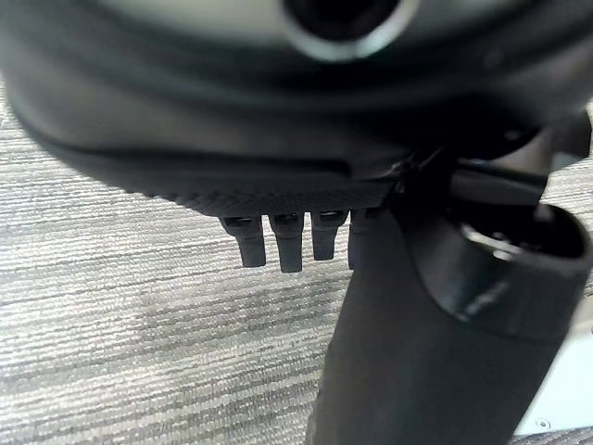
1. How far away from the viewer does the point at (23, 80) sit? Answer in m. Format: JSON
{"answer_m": 0.046}
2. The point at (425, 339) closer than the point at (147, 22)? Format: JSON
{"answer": false}
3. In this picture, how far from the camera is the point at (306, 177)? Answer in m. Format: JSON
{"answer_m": 0.067}
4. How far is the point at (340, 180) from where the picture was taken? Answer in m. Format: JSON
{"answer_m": 0.069}
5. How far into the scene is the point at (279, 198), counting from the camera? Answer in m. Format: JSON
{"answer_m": 0.078}
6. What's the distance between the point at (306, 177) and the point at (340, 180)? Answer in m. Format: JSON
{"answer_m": 0.009}
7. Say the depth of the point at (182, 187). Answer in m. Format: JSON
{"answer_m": 0.069}
